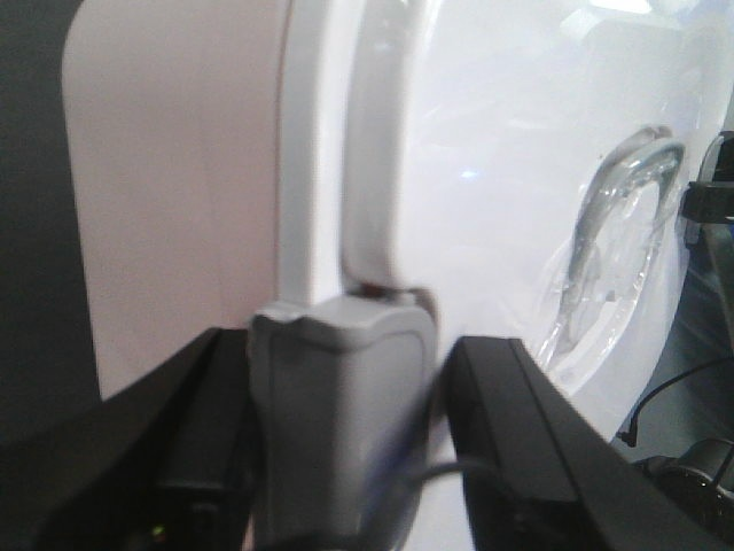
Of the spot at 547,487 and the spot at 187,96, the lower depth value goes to the spot at 547,487.
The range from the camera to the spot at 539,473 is 7 cm.
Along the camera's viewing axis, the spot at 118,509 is 7 cm out.
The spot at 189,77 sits 10 cm from the camera.
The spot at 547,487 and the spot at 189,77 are 8 cm apart.
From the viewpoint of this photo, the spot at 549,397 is 9 cm away.
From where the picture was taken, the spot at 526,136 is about 12 cm away.
